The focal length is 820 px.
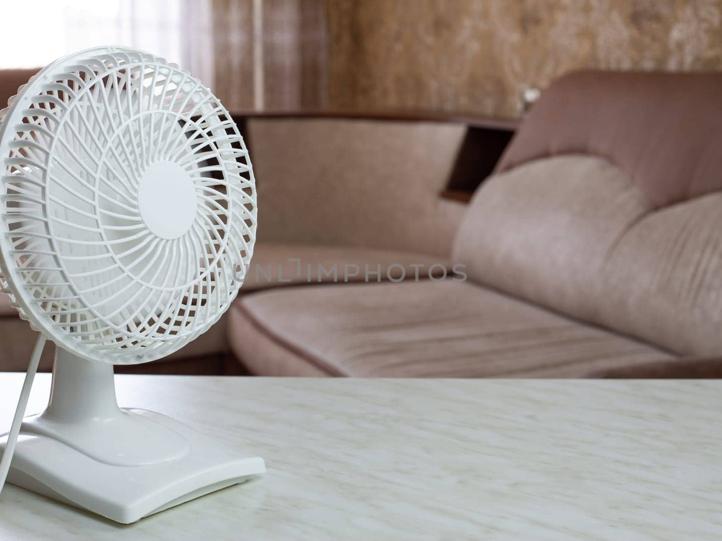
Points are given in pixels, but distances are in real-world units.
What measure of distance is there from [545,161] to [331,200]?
0.95 m

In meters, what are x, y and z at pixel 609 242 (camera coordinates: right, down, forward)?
(0.53, -0.06, 1.75)

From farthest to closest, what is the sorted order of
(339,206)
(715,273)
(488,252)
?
(339,206) → (488,252) → (715,273)

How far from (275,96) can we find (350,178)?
4.60 ft

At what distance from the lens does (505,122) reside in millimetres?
2486

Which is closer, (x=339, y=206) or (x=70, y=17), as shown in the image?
(x=339, y=206)

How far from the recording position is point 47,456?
483mm

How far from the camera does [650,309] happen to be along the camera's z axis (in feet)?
5.29

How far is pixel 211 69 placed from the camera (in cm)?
390

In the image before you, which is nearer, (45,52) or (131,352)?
(131,352)

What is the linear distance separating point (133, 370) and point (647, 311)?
1.29m

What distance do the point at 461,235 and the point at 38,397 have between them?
5.45ft

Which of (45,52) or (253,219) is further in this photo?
(45,52)

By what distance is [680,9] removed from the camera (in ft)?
7.29

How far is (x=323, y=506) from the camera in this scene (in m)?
0.48

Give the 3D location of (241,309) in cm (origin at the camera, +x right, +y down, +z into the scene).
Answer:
(-31, 10, 211)

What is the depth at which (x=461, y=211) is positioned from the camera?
2.58 metres

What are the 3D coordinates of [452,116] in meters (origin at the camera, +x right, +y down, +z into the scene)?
(0.30, -0.50, 2.68)

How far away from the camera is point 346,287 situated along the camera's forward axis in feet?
7.12

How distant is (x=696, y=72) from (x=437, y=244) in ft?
3.42

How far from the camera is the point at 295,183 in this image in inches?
112

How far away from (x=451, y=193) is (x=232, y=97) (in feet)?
5.75

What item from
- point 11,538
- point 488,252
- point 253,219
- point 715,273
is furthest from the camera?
point 488,252
